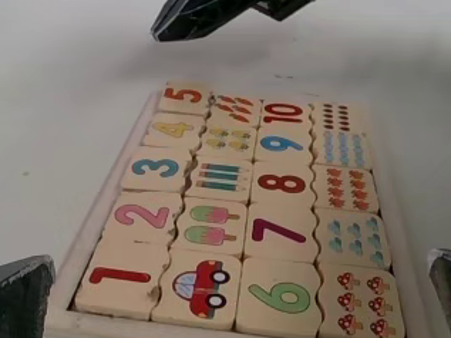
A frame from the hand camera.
> depth from camera for the tile at 278,300
7.7 inches.
> I need the width of the tile at 278,300.
1.1 inches.
